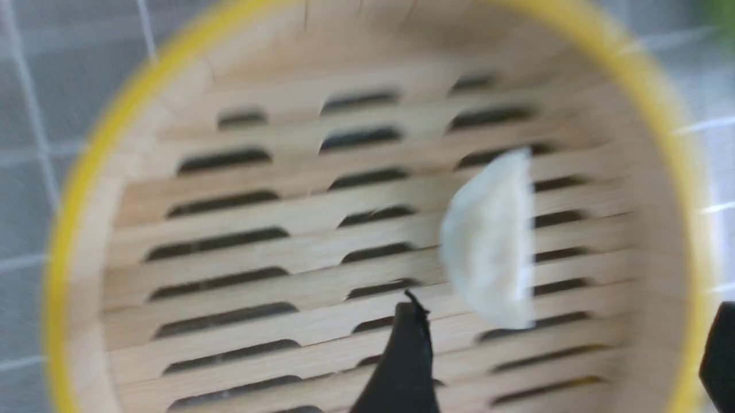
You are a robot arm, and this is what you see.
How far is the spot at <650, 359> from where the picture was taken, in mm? Approx. 205mm.
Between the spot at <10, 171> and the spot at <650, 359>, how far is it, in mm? Approx. 258mm.
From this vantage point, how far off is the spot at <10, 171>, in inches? Approx. 7.8in.
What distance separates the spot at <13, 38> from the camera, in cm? Approx. 19.1cm.
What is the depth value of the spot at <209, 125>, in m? Approx. 0.192m.
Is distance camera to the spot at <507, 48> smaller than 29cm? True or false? True.
